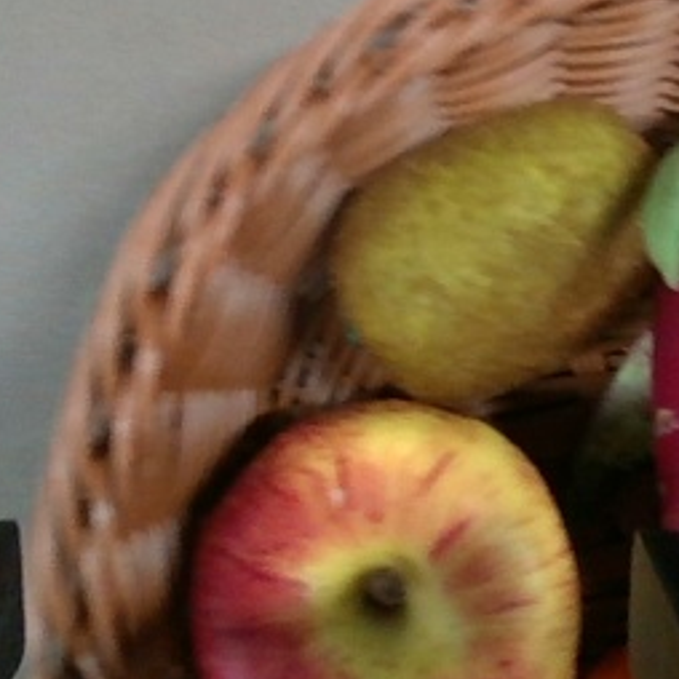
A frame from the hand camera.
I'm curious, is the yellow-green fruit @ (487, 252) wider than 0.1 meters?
no
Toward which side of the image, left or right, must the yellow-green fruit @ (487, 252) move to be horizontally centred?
left
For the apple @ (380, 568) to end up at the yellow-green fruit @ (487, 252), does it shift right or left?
right
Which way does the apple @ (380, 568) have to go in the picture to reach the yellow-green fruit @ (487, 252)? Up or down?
up
